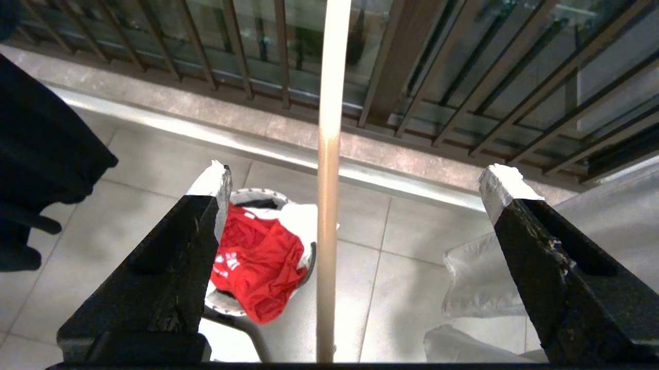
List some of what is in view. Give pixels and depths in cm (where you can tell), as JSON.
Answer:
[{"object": "hanger", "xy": [328, 153]}, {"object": "laundry basket", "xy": [257, 198], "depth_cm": 104.1}, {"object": "garment", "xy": [257, 257], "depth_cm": 91.5}]

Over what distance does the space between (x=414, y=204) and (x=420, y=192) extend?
0.297 feet

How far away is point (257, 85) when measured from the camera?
1093 mm

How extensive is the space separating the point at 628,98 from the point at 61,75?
1673mm

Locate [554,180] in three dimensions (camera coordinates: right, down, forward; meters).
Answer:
(0.735, -0.015, 1.099)

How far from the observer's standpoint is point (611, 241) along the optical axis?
0.429 meters

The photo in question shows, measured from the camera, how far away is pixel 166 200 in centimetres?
130.4

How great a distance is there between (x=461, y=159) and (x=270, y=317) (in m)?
0.767

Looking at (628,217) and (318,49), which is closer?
(628,217)

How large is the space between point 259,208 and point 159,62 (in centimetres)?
60.8

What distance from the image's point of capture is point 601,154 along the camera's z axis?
1005 mm

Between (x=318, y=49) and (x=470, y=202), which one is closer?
(x=318, y=49)

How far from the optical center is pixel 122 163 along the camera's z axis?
1.335 metres

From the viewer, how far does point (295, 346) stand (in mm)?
1182

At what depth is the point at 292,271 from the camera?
882 millimetres

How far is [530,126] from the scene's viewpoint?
944 millimetres

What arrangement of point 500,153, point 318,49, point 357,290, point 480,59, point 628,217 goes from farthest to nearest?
point 357,290, point 500,153, point 318,49, point 480,59, point 628,217

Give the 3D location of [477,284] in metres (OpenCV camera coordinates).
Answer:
(0.319, 0.218, 0.731)
